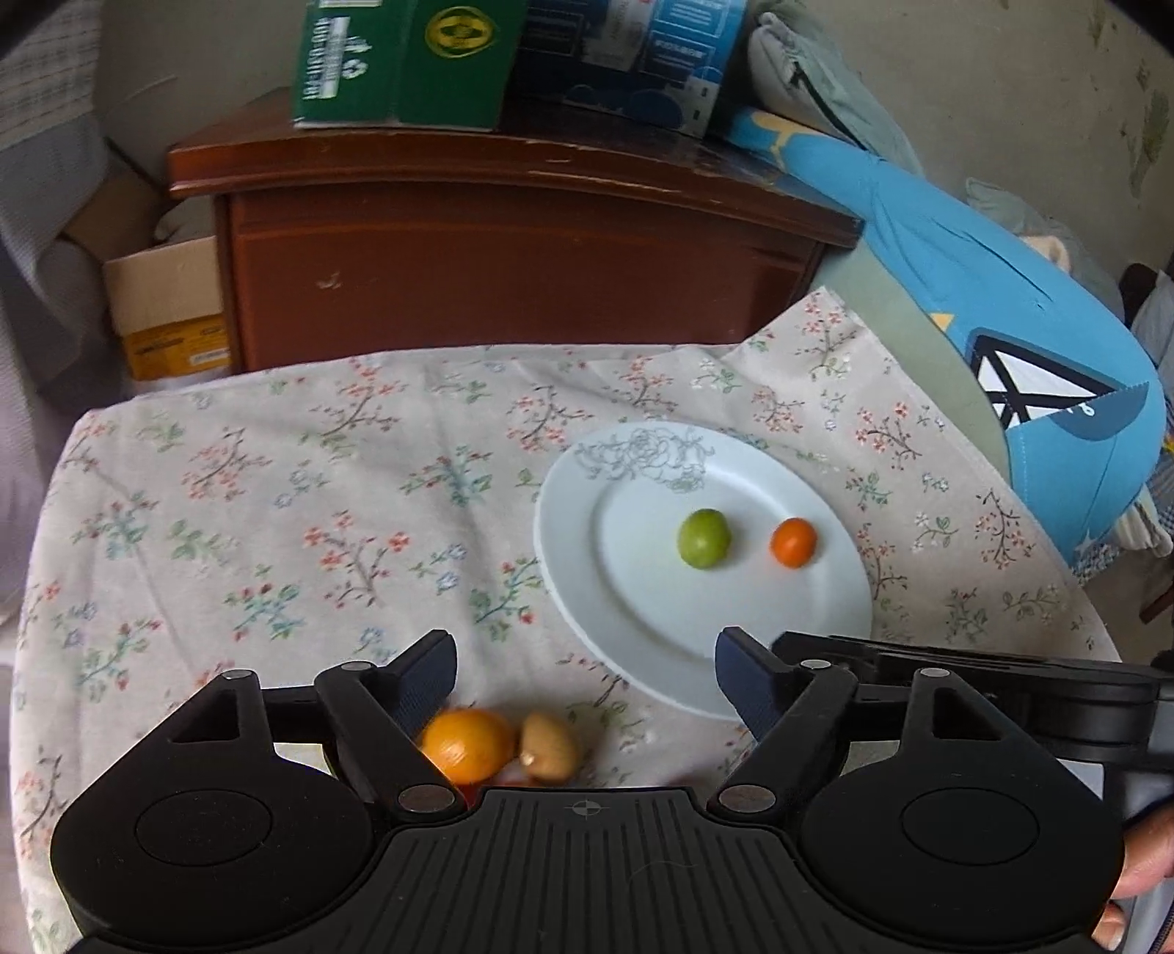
the white plate observed depth	31.4 cm
range to the cardboard box located at (650, 61)	40.0 cm
depth at the orange located at (792, 541)	30.6 cm
the green fruit distance from lens	28.9 cm
the green fruit breadth	3.0 cm
